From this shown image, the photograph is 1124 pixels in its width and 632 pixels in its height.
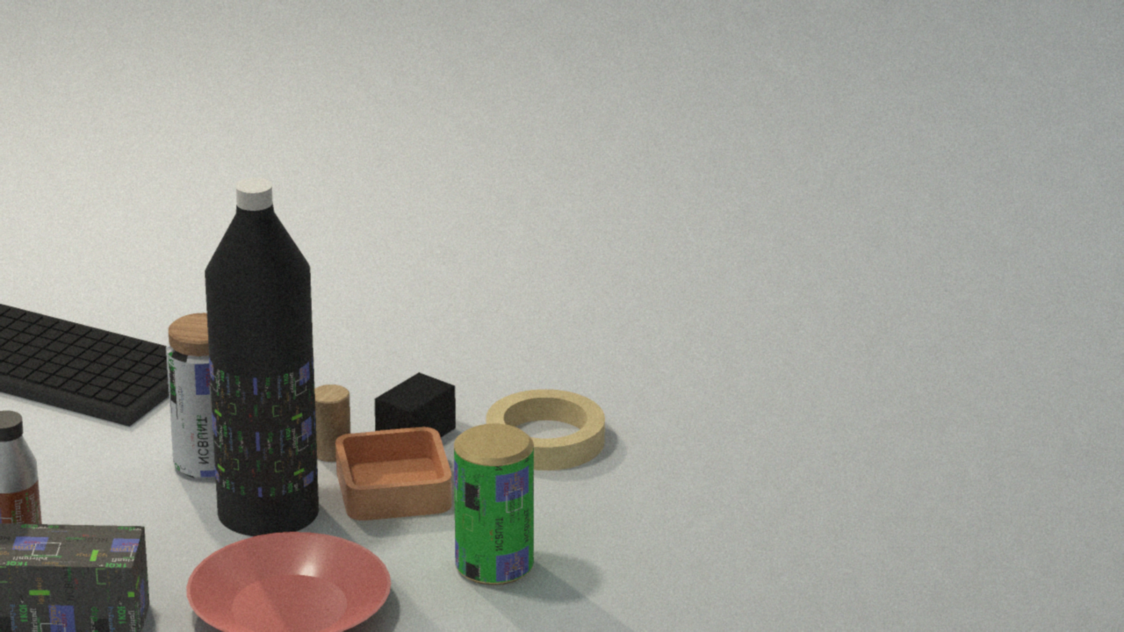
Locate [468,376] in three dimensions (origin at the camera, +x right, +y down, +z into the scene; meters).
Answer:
(-0.088, 0.057, 2.851)

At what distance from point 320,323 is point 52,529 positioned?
1.793ft

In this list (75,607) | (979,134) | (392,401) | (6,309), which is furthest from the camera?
(979,134)

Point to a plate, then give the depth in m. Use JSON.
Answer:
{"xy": [288, 585], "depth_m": 2.517}

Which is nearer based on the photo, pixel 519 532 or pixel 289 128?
pixel 519 532

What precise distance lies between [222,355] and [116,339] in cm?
38.0

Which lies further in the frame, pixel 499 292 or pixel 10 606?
pixel 499 292

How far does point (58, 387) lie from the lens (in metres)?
2.794

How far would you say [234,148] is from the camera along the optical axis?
3.311 meters

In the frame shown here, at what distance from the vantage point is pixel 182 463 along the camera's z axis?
2.671 metres

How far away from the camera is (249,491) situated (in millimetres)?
2572

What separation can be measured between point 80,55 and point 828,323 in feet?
3.481

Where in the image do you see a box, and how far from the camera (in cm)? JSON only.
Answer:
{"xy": [417, 405], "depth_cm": 270.5}

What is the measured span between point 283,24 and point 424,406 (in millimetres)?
1044

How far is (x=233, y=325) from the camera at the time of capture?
250.2 centimetres

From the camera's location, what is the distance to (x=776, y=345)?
2910 mm

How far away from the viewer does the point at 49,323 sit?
290.4 centimetres

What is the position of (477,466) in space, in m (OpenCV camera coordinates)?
(-0.069, 0.123, 2.472)

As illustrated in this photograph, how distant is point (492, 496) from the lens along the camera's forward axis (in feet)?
8.143
